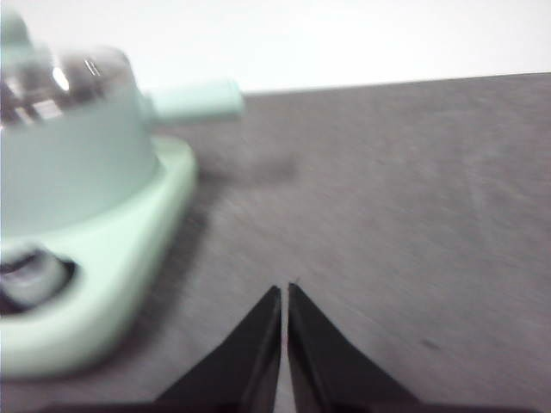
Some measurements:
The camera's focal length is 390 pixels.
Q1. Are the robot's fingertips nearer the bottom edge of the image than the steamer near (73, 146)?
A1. yes

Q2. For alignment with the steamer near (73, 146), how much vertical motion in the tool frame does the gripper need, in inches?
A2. 0.6 inches up

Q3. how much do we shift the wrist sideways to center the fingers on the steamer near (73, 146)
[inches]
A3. 5.5 inches left

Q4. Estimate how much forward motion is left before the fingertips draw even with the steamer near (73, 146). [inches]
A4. approximately 6.1 inches

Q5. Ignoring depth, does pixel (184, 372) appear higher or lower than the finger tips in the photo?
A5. lower

